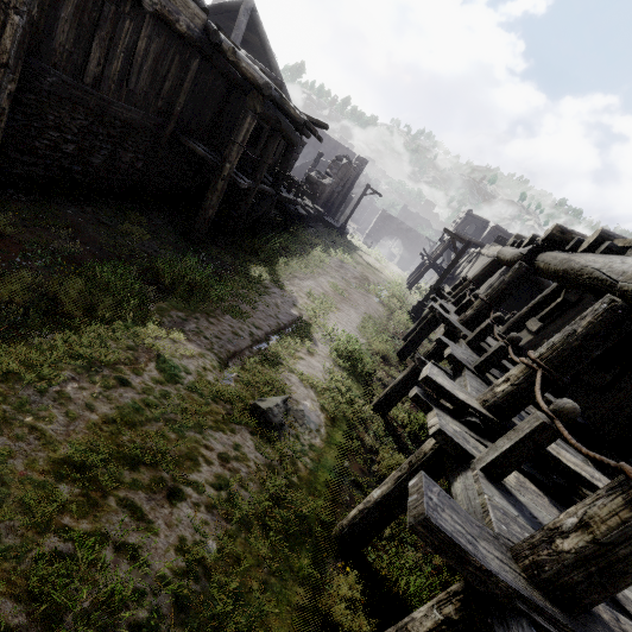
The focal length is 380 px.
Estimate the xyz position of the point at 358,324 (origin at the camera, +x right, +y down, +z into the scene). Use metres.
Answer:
(1.53, 0.37, 13.62)

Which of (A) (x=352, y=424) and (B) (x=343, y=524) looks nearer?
(B) (x=343, y=524)

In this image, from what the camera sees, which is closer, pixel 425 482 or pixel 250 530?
pixel 425 482

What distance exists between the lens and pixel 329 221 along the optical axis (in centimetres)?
3378

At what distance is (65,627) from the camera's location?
277 cm

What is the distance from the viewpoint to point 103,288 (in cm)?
718

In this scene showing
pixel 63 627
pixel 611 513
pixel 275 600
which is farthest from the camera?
pixel 275 600

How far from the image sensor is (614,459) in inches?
205

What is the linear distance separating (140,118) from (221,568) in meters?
10.9

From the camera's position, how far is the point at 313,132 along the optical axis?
13.6m

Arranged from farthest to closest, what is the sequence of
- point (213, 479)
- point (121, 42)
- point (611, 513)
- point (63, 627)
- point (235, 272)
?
point (235, 272) > point (121, 42) > point (213, 479) > point (63, 627) > point (611, 513)

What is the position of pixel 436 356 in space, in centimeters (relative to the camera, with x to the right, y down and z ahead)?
(273, 95, 851)

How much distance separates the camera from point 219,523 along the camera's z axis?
4.09 metres

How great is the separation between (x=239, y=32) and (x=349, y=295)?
12.4 metres

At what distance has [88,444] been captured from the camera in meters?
4.21

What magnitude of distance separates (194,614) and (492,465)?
2978 millimetres

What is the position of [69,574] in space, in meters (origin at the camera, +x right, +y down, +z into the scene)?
(-2.05, 2.16, 3.07)

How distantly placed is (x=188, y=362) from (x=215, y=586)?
3.70 meters

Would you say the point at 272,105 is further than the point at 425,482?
Yes

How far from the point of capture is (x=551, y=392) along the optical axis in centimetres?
775

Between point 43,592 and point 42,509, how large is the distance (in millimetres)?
751

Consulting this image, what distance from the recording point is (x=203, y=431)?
534 centimetres

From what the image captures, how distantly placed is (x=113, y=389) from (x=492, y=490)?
4.67m
